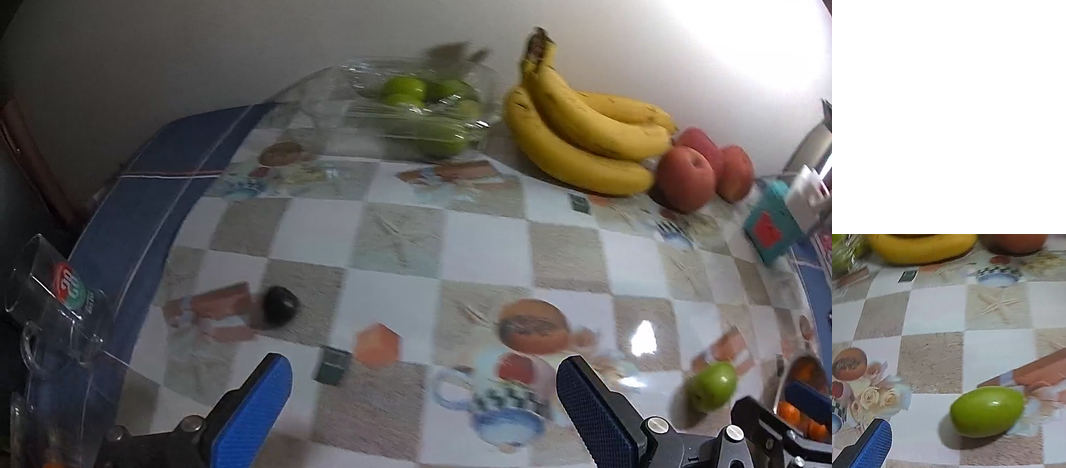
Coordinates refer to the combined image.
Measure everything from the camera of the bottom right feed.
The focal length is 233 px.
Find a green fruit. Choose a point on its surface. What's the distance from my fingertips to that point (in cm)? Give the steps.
Where the fingertips would meet: at (983, 420), depth ≈ 12.9 cm
Green fruit: at (988, 411), depth ≈ 15.7 cm
Ahead = object depth - fingertip depth = 15.7 - 12.9 = 2.8 cm
Right of the fingertips ≈ 0.3 cm
Down from the fingertips ≈ 0.2 cm
Distance = sqrt(ahead^2 + right^2 + down^2) = sqrt(2.8^2 + 0.3^2 + 0.2^2) = 2.8 cm
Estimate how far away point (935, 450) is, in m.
0.179
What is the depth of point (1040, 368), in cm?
20.0
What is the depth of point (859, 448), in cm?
7.9
